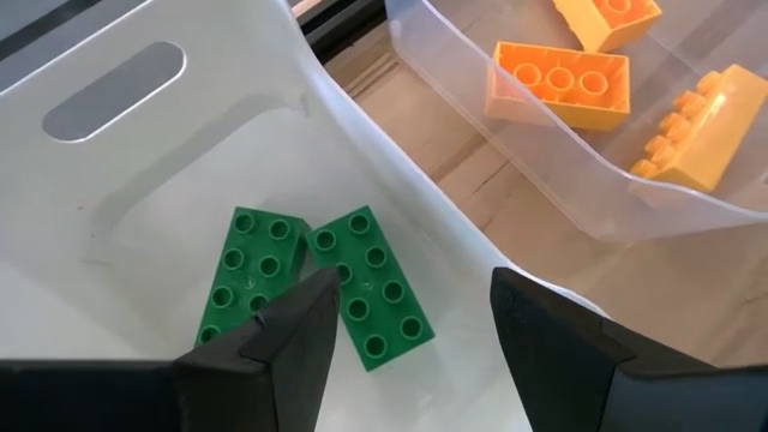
Question: If the arm must grab whichever item is horizontally nearer the left edge of the image, which does it take, the orange block at [577, 79] or the green block at [382, 313]?
Answer: the green block

Question: Gripper shoves the orange block at [577, 79] sideways, camera view: which way does it go, left or right?
Answer: right

Question: If detections are sorted by top-left-origin y in ascending order, which comes first, the orange block at [577, 79] or the green block at [382, 313]?
Answer: the orange block

